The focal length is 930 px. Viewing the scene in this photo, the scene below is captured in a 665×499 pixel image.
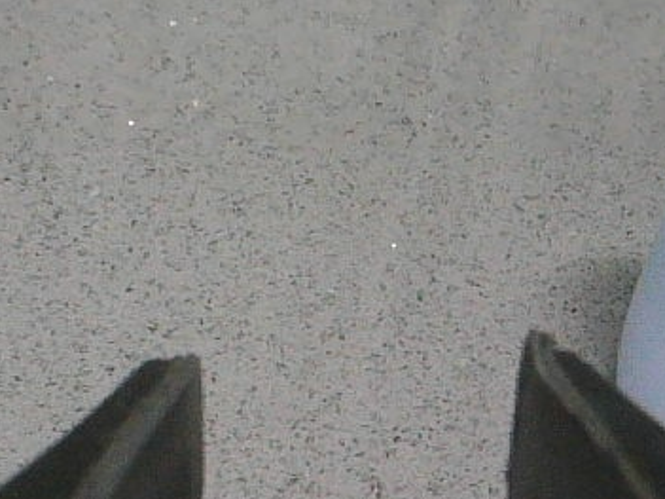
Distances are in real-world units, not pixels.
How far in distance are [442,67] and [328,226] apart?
0.402ft

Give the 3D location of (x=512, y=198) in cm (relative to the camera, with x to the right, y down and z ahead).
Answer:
(8.1, -2.3, 41.5)

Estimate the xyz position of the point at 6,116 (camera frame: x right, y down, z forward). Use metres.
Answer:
(-0.147, -0.060, 0.423)

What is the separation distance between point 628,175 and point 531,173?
0.151 feet

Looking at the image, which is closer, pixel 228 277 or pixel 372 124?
pixel 228 277

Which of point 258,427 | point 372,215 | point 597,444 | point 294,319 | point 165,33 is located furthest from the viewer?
point 165,33

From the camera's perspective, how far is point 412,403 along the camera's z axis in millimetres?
348

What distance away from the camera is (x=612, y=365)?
0.365m

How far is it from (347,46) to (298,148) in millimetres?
78

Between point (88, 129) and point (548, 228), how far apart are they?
0.211 meters

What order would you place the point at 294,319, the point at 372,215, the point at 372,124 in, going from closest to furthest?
the point at 294,319 → the point at 372,215 → the point at 372,124

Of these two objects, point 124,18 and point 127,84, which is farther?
point 124,18

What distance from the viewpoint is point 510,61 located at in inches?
18.63

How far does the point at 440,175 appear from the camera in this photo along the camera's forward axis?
420 millimetres

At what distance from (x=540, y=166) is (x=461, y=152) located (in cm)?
3.7

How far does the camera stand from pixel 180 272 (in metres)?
0.377

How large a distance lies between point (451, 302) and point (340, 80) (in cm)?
13.8

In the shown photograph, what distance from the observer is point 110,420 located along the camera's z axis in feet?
0.325

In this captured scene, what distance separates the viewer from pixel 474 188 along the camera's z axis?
0.416m

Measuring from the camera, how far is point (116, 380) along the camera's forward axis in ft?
1.134

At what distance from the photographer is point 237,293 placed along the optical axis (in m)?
0.373

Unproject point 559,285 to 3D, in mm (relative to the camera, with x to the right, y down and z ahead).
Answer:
(95, 15, 386)

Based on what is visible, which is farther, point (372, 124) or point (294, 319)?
point (372, 124)
